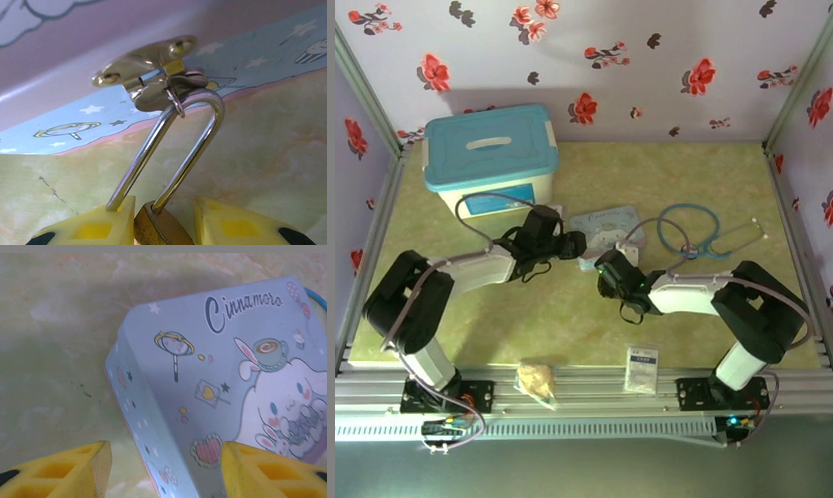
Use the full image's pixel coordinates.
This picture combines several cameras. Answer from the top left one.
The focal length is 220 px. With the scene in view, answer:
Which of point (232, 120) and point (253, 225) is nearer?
point (253, 225)

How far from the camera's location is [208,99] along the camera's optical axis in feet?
0.23

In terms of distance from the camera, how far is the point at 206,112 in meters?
0.10

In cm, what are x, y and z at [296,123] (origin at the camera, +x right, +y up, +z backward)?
(5.6, 0.0, -9.3)

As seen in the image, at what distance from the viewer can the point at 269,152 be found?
3.69 inches

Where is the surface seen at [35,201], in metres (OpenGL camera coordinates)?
(-0.072, -0.045, -0.123)

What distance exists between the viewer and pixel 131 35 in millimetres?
42

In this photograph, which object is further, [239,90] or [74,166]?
[74,166]

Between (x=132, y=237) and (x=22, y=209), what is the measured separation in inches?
3.30

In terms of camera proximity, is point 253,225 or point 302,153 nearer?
point 253,225

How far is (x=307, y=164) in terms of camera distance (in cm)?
8.9

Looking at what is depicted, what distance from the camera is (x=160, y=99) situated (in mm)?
70

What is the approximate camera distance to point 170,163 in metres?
0.10

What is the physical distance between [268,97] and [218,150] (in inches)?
1.25

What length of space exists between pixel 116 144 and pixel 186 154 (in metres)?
0.04

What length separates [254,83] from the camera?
0.283 feet

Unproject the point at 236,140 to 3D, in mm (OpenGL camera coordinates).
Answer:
(32, -8, -98)

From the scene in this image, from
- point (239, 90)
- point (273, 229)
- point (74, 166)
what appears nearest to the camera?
point (273, 229)

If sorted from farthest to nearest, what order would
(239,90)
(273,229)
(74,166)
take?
(74,166), (239,90), (273,229)

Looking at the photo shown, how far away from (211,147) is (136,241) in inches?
2.00

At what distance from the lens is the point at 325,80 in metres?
0.09

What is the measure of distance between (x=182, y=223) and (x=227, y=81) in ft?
0.21

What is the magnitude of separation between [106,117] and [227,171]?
5.7 cm
